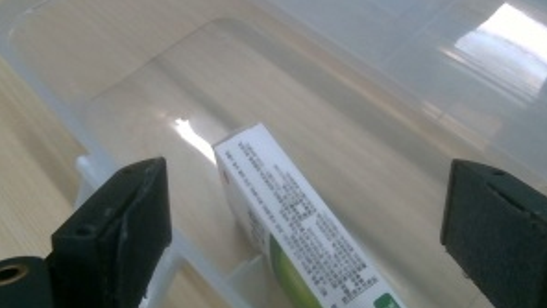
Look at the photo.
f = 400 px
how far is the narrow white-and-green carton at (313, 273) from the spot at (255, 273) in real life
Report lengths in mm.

~103 millimeters

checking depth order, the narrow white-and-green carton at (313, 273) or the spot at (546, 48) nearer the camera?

The narrow white-and-green carton at (313, 273) is closer.

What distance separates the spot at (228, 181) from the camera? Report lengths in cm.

Roughly 19.6 centimeters from the viewpoint.

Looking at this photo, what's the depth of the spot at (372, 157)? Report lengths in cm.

29.6 centimeters, roughly.

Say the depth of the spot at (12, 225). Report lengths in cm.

Roughly 27.2 centimeters from the viewpoint.

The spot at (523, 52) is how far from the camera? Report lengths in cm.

Looks like 34.7 centimeters.

